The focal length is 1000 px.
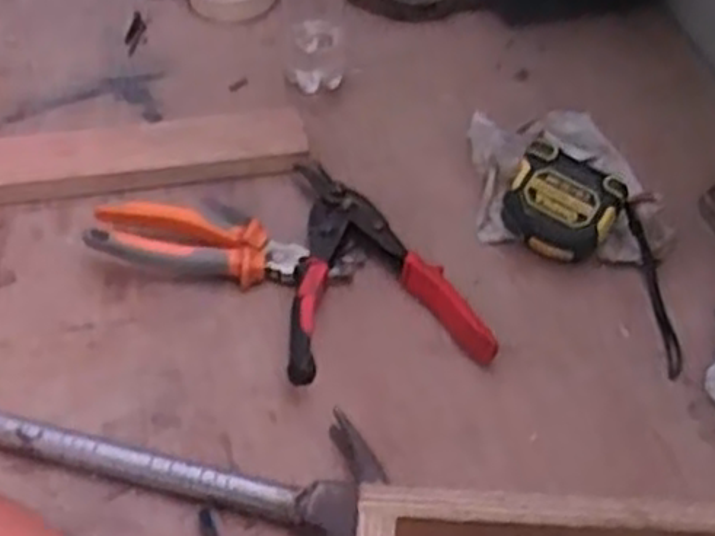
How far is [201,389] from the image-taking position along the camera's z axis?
26.57 inches

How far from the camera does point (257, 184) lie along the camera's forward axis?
812mm

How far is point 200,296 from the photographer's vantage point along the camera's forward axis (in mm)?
731

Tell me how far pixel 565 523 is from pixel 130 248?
39.1 cm

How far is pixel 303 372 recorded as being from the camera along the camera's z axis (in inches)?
25.35

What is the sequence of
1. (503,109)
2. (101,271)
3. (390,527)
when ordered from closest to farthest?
(390,527) < (101,271) < (503,109)

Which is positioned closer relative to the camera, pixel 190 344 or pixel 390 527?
pixel 390 527

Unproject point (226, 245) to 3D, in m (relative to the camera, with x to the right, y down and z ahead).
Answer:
(-0.095, -0.016, 0.732)

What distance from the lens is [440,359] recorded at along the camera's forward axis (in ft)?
2.263

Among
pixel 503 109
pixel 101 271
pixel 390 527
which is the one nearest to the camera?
pixel 390 527

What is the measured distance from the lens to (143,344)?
0.698 metres

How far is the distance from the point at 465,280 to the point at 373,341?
9.7 centimetres

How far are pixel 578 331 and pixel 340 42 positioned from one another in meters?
0.367

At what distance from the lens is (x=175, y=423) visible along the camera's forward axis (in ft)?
2.122

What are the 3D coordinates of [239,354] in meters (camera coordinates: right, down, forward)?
(-0.081, 0.059, 0.688)

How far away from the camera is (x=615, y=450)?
640mm

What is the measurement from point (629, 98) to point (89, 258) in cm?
49.8

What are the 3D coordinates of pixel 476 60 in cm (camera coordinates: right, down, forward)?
(11.0, -19.1, 92.4)

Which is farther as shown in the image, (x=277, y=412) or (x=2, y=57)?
(x=2, y=57)

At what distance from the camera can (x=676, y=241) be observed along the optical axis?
0.759 m

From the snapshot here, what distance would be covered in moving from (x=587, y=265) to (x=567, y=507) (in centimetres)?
30.2

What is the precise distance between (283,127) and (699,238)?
34.3 centimetres

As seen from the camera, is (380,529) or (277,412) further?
(277,412)
